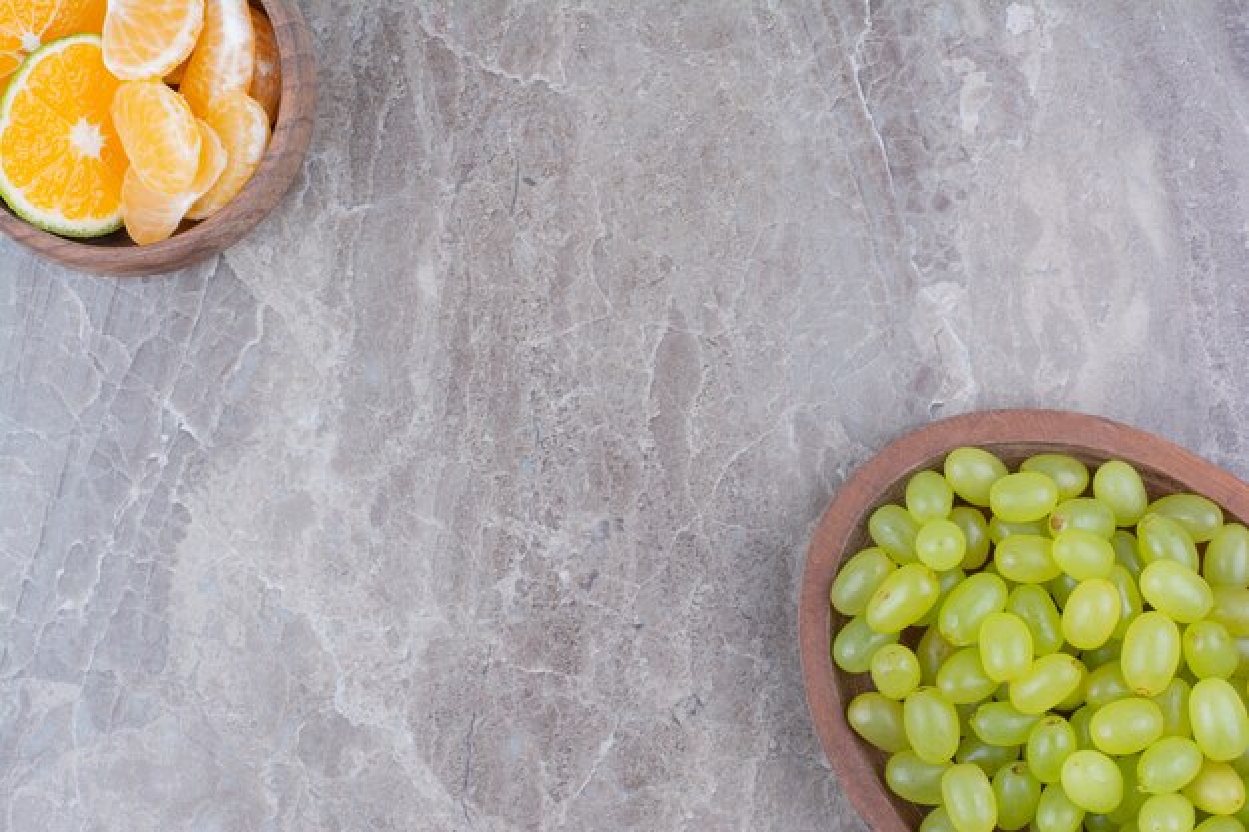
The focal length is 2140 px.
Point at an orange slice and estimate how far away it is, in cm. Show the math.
Position in the image: (238, 146)
Endpoints: (210, 216), (250, 96)
Size in the image = sqrt((250 - 210)^2 + (216 - 96)^2) = 126 px
Real size ≈ 3.6 cm
Depth = focal length * real size / size in the image = 2140 * 3.6 / 126 = 61.1 cm
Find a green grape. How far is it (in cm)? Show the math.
Position in the image: (1150, 653)
Endpoints: (1146, 695), (1156, 611)
Size in the image = sqrt((1156 - 1146)^2 + (695 - 611)^2) = 85 px
Real size ≈ 2.2 cm
Depth = focal length * real size / size in the image = 2140 * 2.2 / 85 = 55.4 cm
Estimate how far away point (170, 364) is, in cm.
65.6
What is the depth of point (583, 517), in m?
0.647
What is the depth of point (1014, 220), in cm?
65.2
